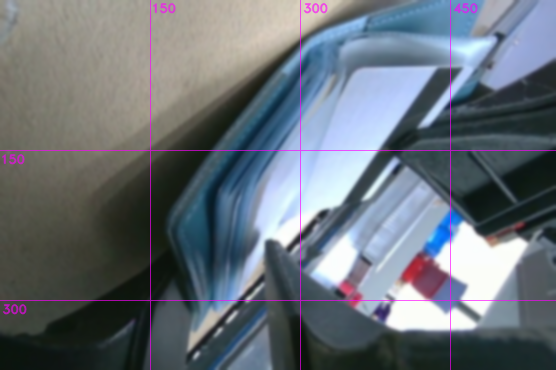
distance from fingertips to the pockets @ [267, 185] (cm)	3.2
